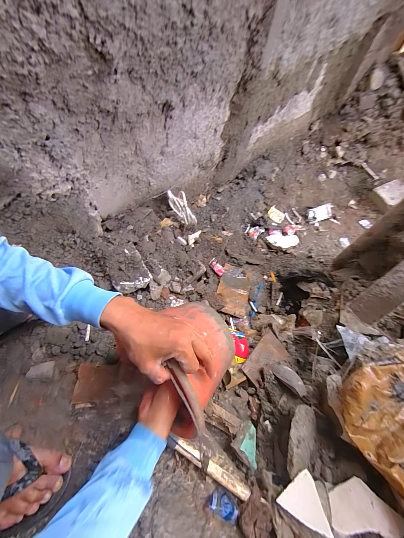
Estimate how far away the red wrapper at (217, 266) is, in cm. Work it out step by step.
Endpoints: (210, 261), (223, 274)
Physical size ≈ 8.0 cm
Size in the image = √((223 - 210)² + (274 - 261)²) = 18 px
Focal length ≈ 230 px
Distance from the camera = focal length × physical size / size in the image = 230 × 8.0 / 18 = 102.2 cm
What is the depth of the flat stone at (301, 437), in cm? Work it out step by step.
Endpoints: (299, 405), (292, 479)
Physical size ≈ 15.8 cm
Size in the image = √((299 - 292)² + (479 - 405)²) = 74 px
Distance from the camera = focal length × physical size / size in the image = 230 × 15.8 / 74 = 49.1 cm
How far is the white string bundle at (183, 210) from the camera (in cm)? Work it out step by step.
Endpoints: (170, 190), (187, 226)
Physical size ≈ 18.5 cm
Size in the image = √((187 - 170)² + (226 - 190)²) = 40 px
Distance from the camera = focal length × physical size / size in the image = 230 × 18.5 / 40 = 106.4 cm
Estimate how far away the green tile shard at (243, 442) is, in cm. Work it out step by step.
Endpoints: (249, 420), (250, 468)
Physical size ≈ 11.3 cm
Size in the image = √((250 - 249)² + (468 - 420)²) = 48 px
Distance from the camera = focal length × physical size / size in the image = 230 × 11.3 / 48 = 54.1 cm
